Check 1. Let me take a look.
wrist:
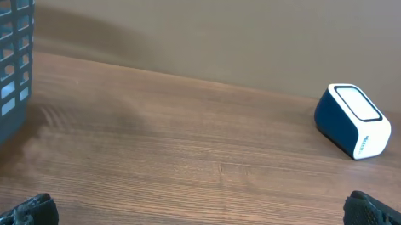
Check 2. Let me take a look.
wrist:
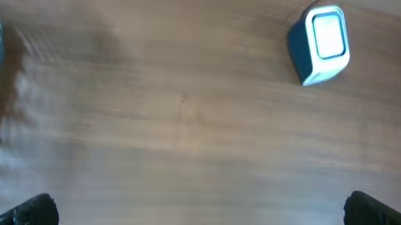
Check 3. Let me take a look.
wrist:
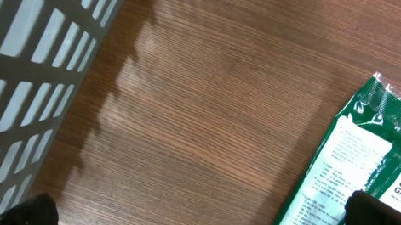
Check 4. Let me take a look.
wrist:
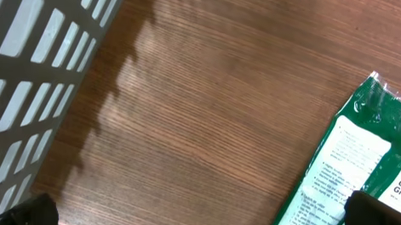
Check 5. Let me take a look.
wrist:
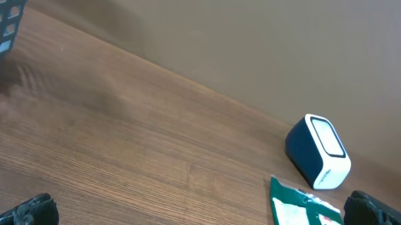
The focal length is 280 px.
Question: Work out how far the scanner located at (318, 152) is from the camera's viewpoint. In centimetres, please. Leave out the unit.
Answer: 47.6

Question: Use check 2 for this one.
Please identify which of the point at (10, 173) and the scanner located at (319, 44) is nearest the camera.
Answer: point at (10, 173)

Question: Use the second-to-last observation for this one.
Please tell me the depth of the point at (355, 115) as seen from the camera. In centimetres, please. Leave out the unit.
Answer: 24.5

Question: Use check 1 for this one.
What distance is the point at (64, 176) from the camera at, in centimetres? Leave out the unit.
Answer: 31.5

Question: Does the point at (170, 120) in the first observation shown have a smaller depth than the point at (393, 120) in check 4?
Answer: Nope.

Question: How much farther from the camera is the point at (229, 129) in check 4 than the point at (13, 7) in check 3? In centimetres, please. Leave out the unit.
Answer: 15.7

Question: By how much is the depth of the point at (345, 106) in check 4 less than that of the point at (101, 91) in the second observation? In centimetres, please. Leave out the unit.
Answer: 19.0

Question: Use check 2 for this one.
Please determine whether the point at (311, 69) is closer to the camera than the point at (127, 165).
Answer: Nope.

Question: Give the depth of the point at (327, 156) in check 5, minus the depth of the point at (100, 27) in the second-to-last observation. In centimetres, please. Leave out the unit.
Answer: 24.8

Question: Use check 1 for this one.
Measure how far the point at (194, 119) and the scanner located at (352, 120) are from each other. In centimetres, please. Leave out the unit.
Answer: 26.1

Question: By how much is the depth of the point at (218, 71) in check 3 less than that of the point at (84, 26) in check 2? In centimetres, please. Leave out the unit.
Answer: 20.6

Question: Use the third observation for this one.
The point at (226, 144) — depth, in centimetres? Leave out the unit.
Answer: 25.5

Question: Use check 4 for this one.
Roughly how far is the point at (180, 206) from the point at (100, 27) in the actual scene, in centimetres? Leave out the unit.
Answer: 17.1

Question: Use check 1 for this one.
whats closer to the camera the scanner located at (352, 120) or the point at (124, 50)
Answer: scanner located at (352, 120)

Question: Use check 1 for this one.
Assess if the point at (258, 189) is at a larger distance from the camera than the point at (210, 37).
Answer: Nope.

